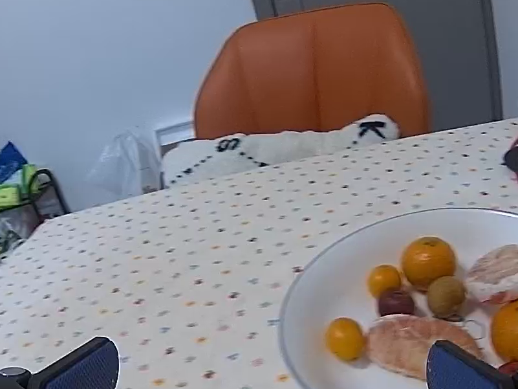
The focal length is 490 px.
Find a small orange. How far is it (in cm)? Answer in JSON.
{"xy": [345, 338], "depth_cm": 28.2}
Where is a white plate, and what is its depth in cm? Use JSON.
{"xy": [321, 292], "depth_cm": 32.5}
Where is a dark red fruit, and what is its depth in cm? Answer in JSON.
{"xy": [396, 301], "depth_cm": 29.9}
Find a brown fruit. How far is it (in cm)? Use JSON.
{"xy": [445, 296], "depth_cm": 29.1}
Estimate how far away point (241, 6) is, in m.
1.630
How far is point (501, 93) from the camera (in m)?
1.721
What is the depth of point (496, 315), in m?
0.250
